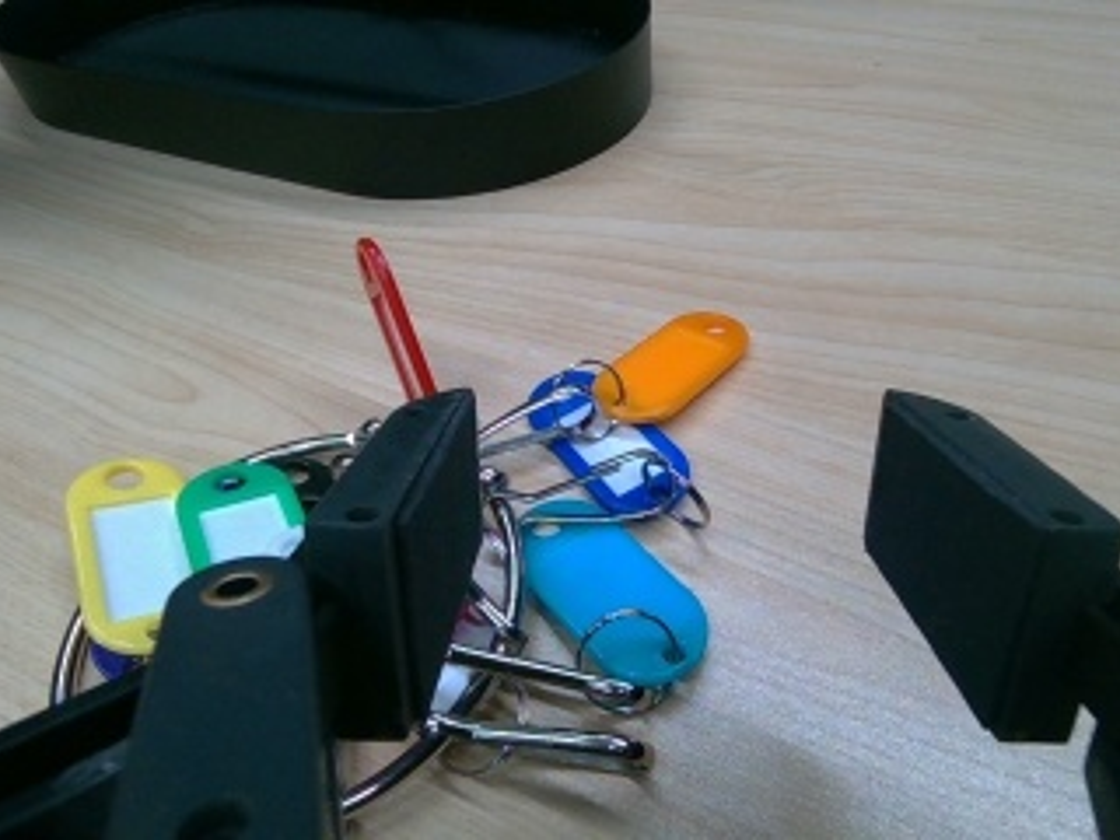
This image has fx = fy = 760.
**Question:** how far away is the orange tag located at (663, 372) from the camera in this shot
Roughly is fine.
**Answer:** 180 mm

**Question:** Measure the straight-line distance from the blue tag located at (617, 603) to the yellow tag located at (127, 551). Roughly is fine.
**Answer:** 93 mm

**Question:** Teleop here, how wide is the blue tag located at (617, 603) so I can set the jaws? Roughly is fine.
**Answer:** 22 mm

